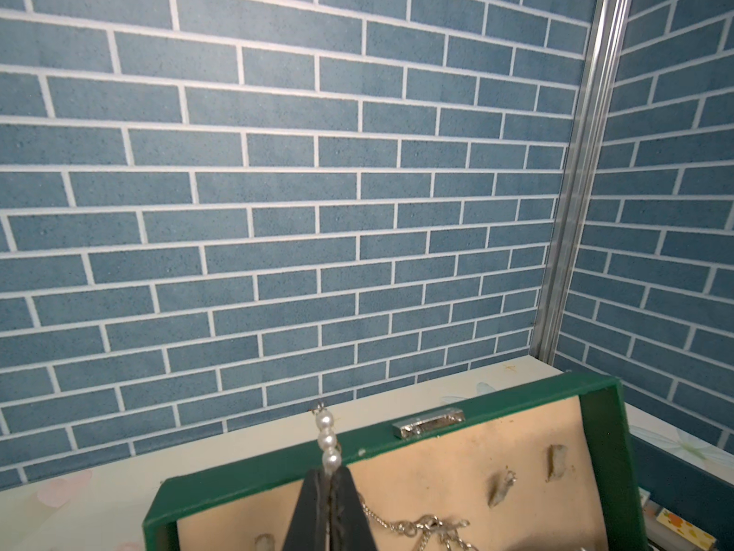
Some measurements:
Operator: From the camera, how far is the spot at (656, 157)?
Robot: Its depth is about 21.4 in.
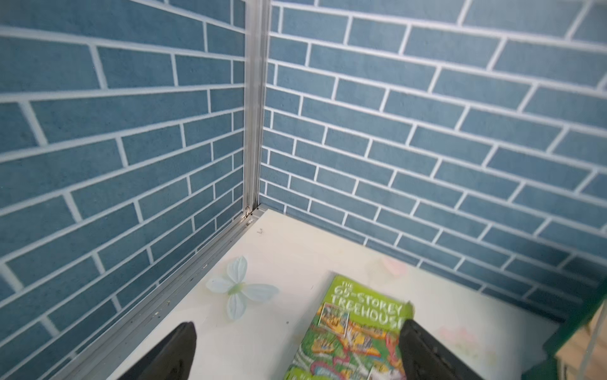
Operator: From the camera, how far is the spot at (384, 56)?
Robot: Its depth is about 13.4 in.
